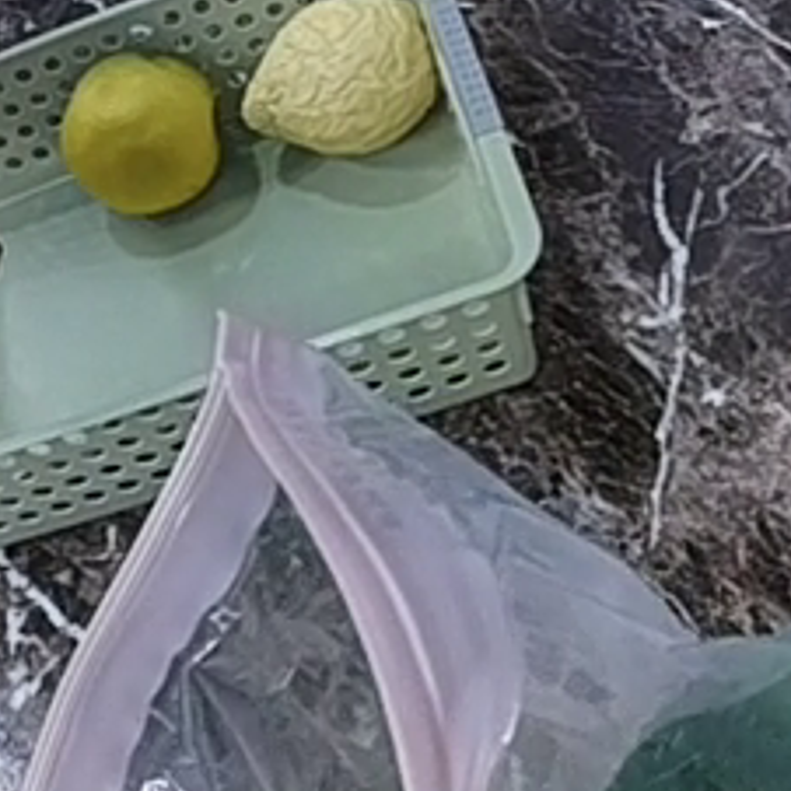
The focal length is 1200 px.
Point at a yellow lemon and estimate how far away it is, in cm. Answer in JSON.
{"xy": [145, 110], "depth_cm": 49.9}
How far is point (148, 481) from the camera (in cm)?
45.1
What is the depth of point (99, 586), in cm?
45.4
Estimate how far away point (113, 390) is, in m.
0.501
